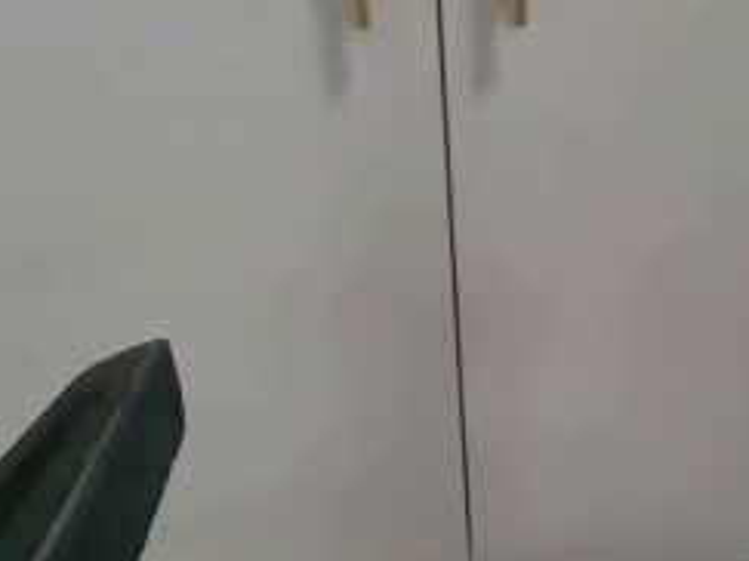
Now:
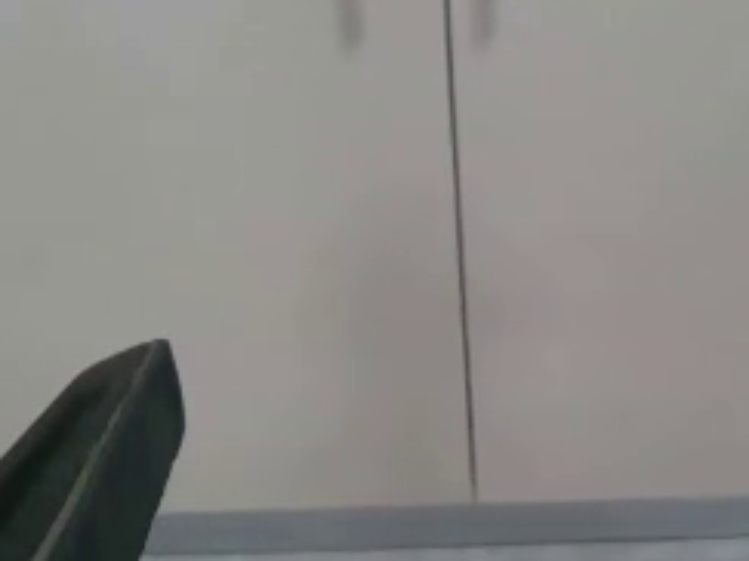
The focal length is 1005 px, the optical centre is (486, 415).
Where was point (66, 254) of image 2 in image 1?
[25, 315]
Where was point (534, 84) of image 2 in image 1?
[539, 137]
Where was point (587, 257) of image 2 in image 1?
[594, 320]
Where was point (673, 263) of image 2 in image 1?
[689, 327]
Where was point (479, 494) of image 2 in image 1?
out of view
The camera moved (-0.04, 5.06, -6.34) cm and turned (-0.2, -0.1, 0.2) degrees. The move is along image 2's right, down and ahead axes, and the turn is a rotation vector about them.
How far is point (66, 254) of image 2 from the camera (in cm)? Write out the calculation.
Same point in image 1: (25, 315)
Lens distortion: small
Corrected for the turn = (25, 315) rotated by (0.2, 0.1, -0.2) degrees = (27, 313)
Shift in y = 313 - 254 = 59 px
Pixels from centre = 313 - 415 = -102 px
Depth = (focal length * move down - pixels from centre * move ahead) / shift = (1005 * 5.06 - (-102) * (-6.34)) / 59 = (5085.3 - 646.68) / 59 = 4438.62 / 59 = 75.2 cm
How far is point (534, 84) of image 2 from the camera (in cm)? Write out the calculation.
Same point in image 1: (539, 137)
Lens distortion: small
Corrected for the turn = (539, 137) rotated by (0.2, 0.1, -0.2) degrees = (540, 133)
Shift in y = 133 - 84 = 49 px
Pixels from centre = 133 - 415 = -282 px
Depth = (focal length * move down - pixels from centre * move ahead) / shift = (1005 * 5.06 - (-282) * (-6.34)) / 49 = (5085.3 - 1787.88) / 49 = 3297.42 / 49 = 67.3 cm
